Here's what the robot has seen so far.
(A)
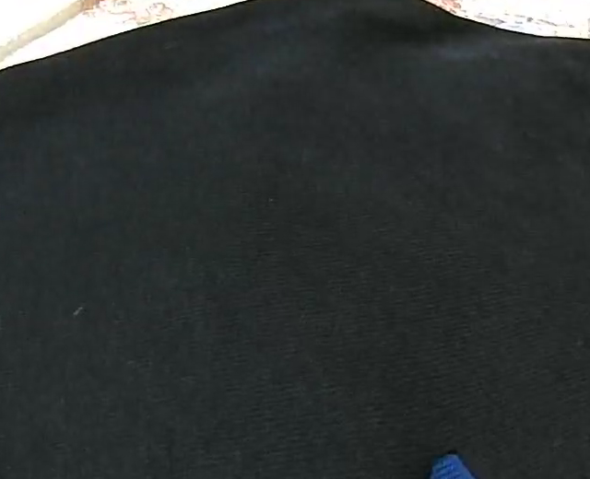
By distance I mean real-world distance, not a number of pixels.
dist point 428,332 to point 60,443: 8.6 cm
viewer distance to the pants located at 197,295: 13.3 cm
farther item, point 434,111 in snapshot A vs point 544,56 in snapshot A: point 544,56 in snapshot A
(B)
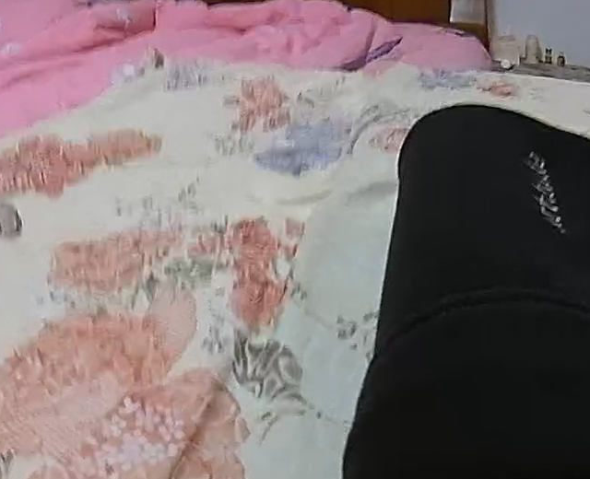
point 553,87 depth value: 50.2 cm
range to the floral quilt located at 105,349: 20.3 cm
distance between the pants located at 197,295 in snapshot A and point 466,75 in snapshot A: 14.1 cm
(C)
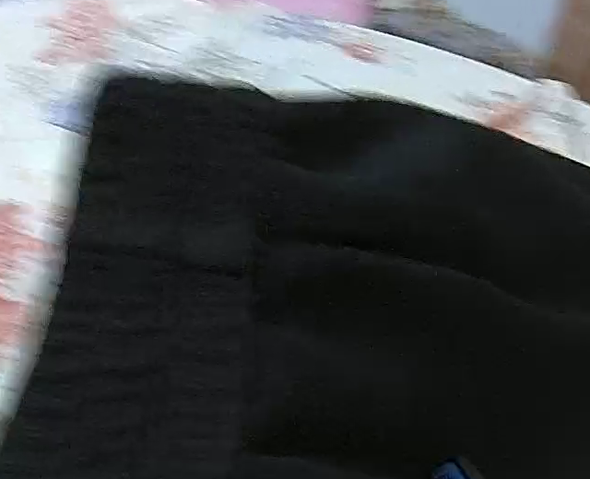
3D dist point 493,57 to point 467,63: 103.8 cm
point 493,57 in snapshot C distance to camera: 140.7 cm
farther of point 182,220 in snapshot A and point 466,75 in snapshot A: point 466,75 in snapshot A
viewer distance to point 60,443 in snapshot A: 10.5 cm
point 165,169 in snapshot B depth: 38.4 cm
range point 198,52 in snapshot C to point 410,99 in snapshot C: 15.7 cm
